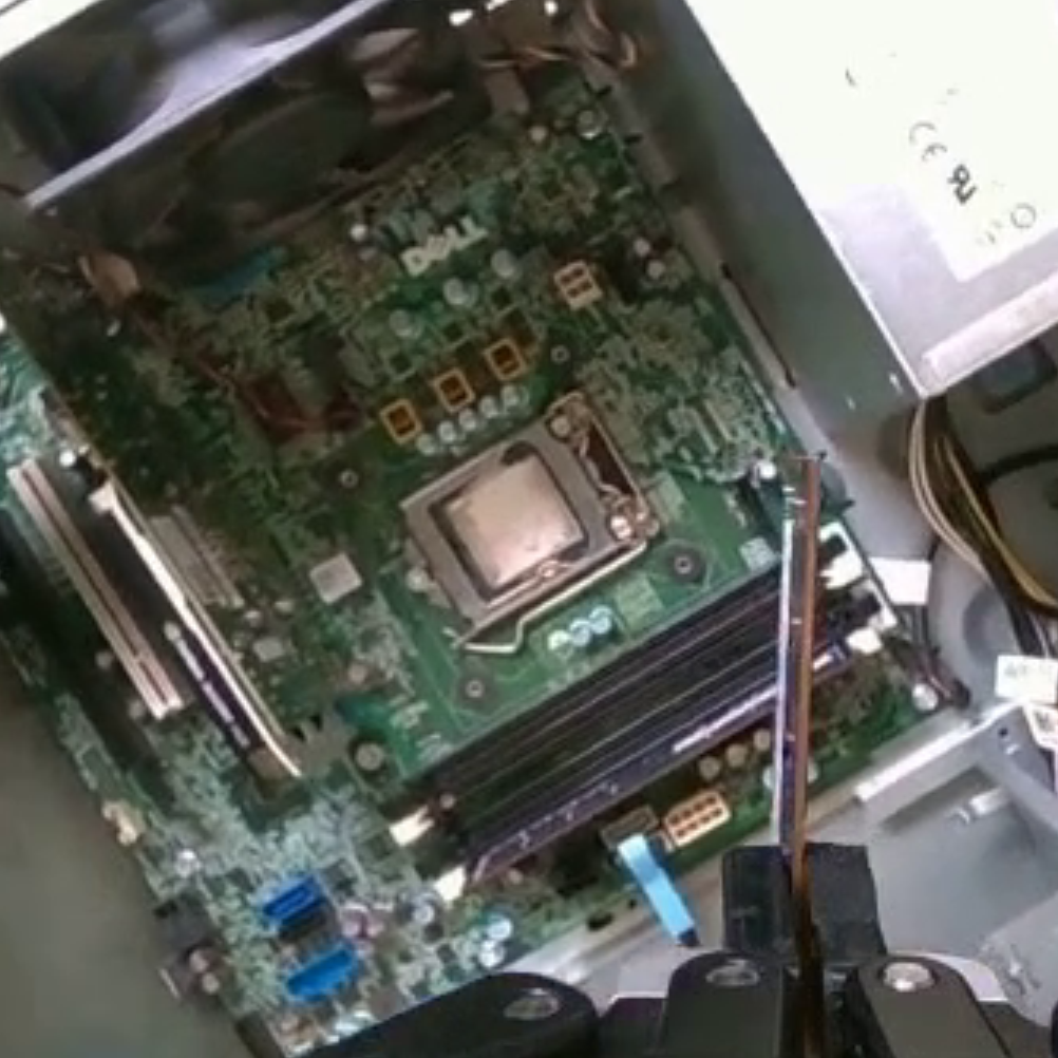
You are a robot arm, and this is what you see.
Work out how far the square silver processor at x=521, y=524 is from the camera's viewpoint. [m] Along the camera's viewing axis, the square silver processor at x=521, y=524 is 0.382 m out.
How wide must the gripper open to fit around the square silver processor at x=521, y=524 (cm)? A grasp on the square silver processor at x=521, y=524 requires a jaw opening of about 6.8 cm.
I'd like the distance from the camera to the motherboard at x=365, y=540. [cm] Seen from the camera, the motherboard at x=365, y=540 lies at a depth of 38.7 cm.
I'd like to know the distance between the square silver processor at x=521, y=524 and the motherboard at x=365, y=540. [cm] The estimated distance from the motherboard at x=365, y=540 to the square silver processor at x=521, y=524 is 4.9 cm.
